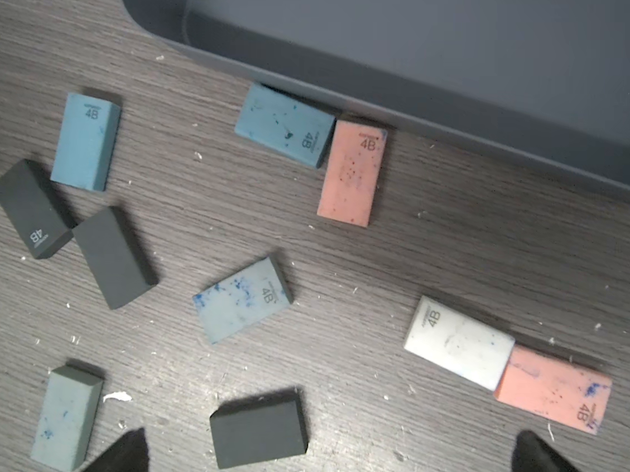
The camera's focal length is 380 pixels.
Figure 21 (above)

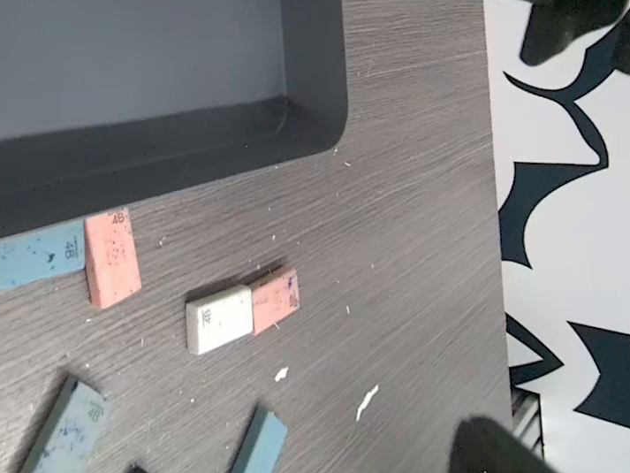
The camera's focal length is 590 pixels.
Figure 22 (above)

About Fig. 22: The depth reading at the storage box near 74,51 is 25cm.
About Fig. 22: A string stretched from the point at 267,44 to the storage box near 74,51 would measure 15cm.
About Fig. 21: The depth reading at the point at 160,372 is 21cm.
